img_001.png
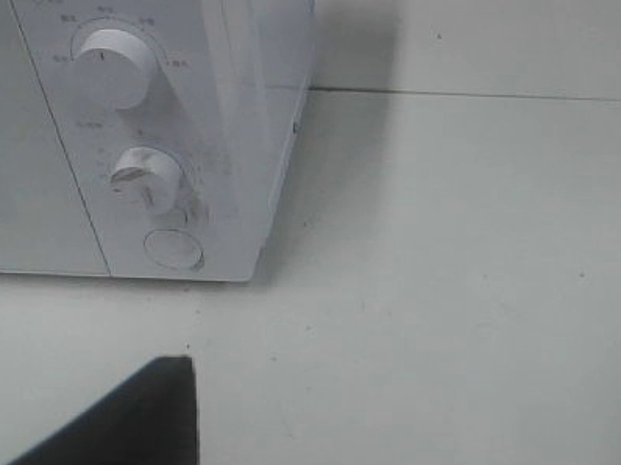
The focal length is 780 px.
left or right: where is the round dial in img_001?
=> left
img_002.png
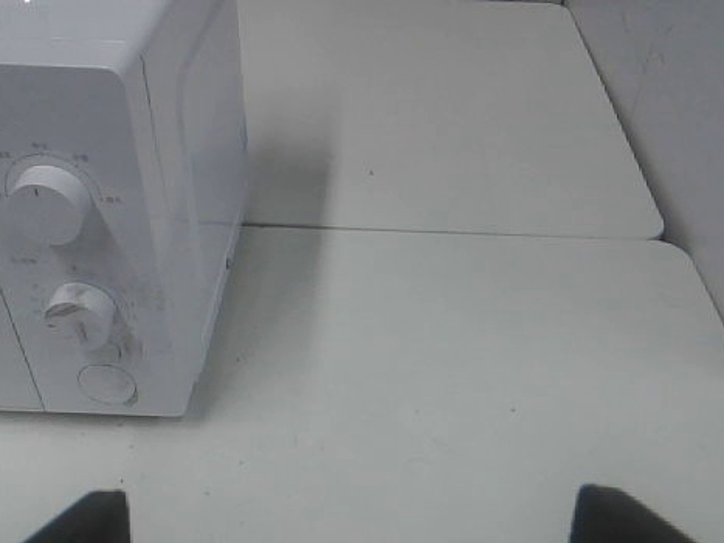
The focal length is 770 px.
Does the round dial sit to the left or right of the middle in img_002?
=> left
